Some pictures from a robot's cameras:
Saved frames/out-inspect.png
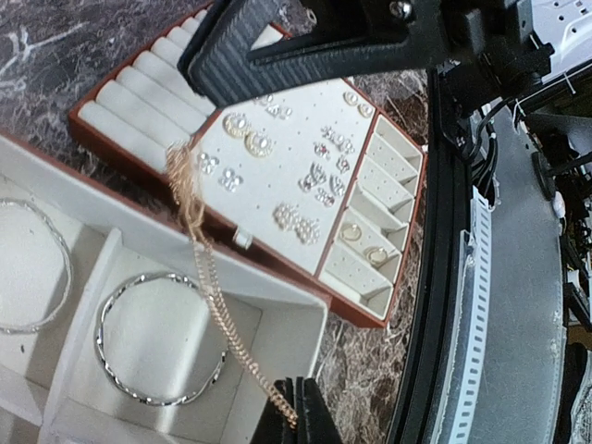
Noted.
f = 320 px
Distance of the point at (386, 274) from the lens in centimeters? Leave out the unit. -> 20.1
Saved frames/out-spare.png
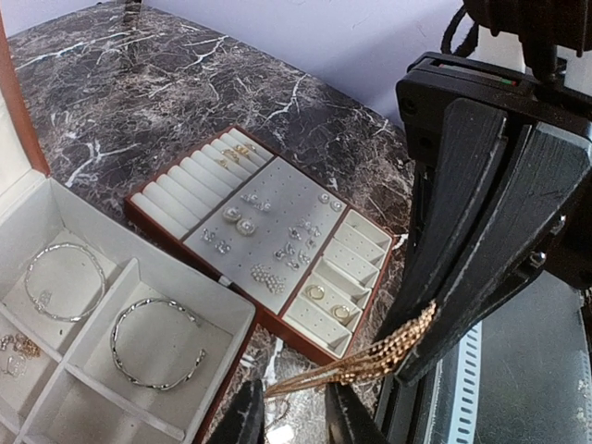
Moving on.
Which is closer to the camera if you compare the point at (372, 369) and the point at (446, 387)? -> point at (372, 369)
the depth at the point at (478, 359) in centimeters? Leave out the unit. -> 28.7
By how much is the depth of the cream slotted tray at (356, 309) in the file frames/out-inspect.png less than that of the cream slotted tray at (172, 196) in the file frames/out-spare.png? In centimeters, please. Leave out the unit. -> 7.5
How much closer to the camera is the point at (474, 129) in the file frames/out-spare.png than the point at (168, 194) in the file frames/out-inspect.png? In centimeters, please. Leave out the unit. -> 7.2
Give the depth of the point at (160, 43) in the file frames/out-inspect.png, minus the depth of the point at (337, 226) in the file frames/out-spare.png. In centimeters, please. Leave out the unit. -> -14.1
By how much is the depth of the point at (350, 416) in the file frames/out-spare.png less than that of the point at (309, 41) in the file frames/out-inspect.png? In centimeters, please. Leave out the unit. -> 2.4
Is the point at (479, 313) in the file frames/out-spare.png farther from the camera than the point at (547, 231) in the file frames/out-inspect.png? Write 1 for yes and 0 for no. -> 0
